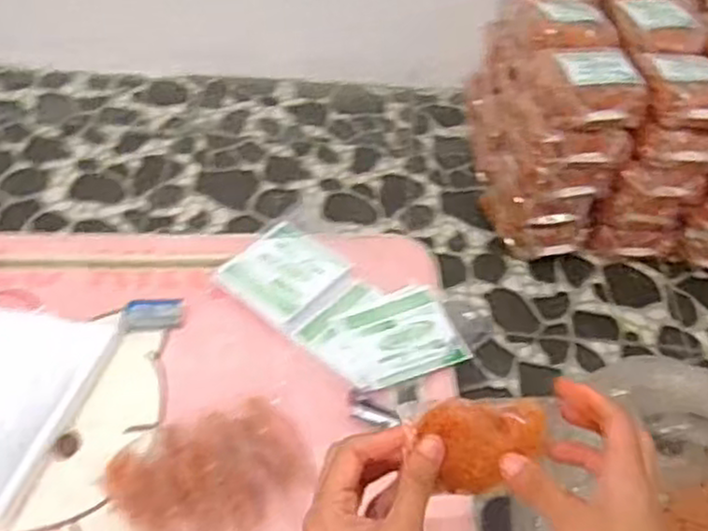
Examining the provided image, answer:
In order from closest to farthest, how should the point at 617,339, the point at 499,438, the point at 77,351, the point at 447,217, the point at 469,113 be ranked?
the point at 499,438 → the point at 77,351 → the point at 617,339 → the point at 447,217 → the point at 469,113

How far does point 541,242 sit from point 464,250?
0.11 m

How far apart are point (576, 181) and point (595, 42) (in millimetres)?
190

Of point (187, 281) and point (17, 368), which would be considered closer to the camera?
point (17, 368)

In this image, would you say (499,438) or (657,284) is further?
(657,284)

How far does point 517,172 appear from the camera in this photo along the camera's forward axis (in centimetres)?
104.9

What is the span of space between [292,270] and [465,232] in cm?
46.8

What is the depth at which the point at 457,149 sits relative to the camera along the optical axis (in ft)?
4.05

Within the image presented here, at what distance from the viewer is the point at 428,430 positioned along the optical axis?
0.37m

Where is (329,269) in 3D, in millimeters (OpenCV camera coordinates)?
(-23, 4, 711)

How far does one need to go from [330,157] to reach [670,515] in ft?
2.42

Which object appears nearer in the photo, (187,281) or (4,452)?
(4,452)

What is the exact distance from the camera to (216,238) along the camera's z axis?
29.97 inches

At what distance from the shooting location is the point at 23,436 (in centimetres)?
59.6

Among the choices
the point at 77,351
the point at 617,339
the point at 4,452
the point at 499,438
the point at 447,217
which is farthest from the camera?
the point at 447,217

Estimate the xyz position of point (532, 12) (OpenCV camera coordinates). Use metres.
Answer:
(0.250, -0.353, 1.017)

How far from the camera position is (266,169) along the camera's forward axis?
3.936 feet

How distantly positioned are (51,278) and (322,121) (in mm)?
675

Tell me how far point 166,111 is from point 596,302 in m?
0.79

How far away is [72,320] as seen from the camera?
2.208 ft

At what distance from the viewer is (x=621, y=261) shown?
1070mm

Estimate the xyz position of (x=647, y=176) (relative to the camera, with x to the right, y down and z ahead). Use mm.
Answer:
(399, -122, 981)

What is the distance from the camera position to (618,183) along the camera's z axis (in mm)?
996
